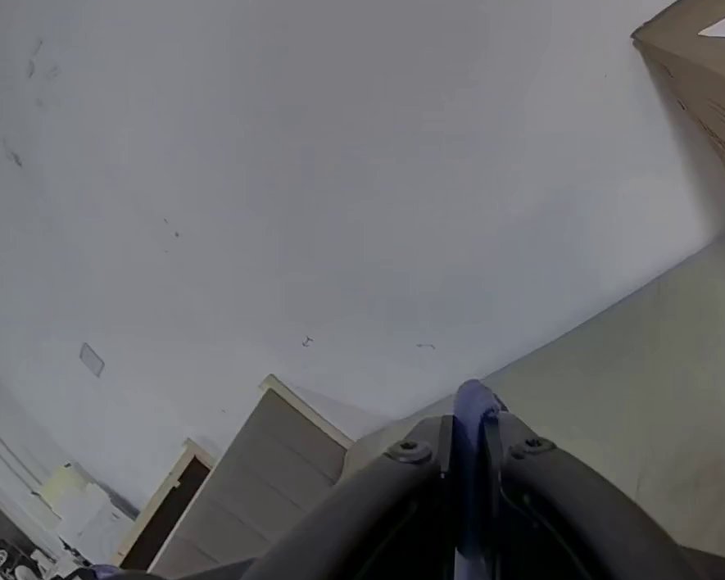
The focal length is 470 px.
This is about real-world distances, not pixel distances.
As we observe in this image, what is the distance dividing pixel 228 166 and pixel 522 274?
849mm

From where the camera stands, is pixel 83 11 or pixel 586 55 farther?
pixel 83 11

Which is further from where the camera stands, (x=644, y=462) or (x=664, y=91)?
(x=664, y=91)

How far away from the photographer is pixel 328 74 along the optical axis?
3.305 feet

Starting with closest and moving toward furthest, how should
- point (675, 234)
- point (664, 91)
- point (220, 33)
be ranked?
point (664, 91)
point (675, 234)
point (220, 33)

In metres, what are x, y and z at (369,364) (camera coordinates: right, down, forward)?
(0.019, 0.236, 1.474)

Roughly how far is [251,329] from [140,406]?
1195 mm

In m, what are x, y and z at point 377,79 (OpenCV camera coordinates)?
(0.019, -0.467, 0.971)

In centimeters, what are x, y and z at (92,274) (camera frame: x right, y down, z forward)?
(-118.1, -2.4, 184.8)

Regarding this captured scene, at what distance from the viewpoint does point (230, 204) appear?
1.33m

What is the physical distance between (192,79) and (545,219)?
1.00 meters

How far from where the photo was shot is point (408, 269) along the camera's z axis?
1219 millimetres

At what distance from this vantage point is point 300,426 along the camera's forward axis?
5.359 feet

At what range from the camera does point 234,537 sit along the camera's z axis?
126.1cm

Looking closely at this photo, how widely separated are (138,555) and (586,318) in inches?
80.96

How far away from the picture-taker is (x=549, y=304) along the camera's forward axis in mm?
1120

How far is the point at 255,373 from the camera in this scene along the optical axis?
1729 millimetres

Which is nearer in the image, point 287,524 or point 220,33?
point 220,33

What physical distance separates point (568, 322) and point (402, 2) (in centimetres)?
87.9

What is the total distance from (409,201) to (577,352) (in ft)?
1.79

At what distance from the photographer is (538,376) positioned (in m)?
1.08

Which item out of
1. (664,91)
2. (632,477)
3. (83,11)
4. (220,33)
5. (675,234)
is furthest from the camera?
(83,11)

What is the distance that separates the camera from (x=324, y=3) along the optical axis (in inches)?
36.06
